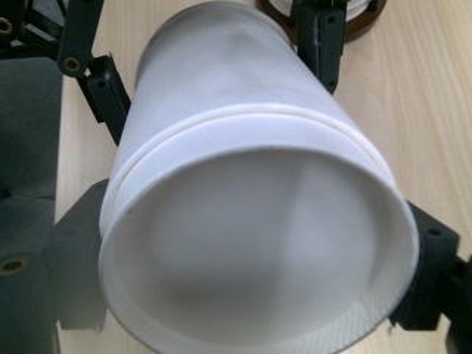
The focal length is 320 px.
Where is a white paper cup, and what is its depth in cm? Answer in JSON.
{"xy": [258, 261], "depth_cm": 7.0}
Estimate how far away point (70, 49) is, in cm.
10.9
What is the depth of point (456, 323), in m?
0.067
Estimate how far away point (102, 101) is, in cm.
12.1
